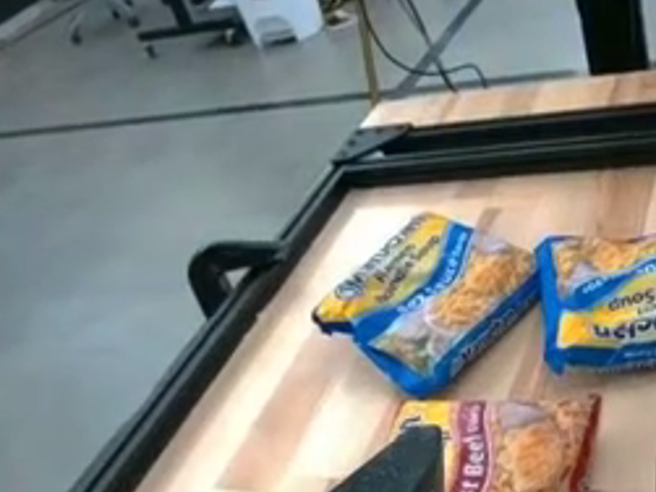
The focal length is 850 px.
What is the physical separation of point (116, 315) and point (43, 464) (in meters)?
0.59

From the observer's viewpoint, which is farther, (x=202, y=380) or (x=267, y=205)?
(x=267, y=205)

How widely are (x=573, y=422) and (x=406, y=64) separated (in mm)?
3237

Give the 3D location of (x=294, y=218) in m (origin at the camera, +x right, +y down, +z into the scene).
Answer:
(-0.025, -0.022, 0.717)

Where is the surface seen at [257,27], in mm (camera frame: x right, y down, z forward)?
(-316, -1035, 4257)

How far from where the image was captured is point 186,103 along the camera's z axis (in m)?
4.05

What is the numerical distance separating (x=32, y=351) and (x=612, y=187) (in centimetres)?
229.9

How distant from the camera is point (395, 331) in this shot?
1.707 feet

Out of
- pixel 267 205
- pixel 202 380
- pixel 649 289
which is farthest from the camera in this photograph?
pixel 267 205

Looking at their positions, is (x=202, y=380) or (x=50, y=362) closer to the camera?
(x=202, y=380)

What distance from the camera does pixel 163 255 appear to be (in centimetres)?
286.8

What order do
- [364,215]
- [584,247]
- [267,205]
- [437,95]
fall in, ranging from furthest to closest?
1. [267,205]
2. [437,95]
3. [364,215]
4. [584,247]

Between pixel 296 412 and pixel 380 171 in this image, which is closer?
pixel 296 412

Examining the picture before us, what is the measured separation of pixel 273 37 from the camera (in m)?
4.27

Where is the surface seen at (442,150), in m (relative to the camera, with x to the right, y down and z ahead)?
(0.100, -0.082, 0.732)

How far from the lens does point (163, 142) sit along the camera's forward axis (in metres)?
3.72

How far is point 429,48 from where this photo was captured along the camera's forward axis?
342.7 cm

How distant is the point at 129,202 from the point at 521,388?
2964mm

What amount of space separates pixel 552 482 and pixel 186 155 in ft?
10.68

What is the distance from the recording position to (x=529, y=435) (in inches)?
15.78

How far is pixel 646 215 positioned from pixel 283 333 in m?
0.27

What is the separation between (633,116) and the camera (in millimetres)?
664

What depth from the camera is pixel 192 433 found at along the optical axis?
551mm
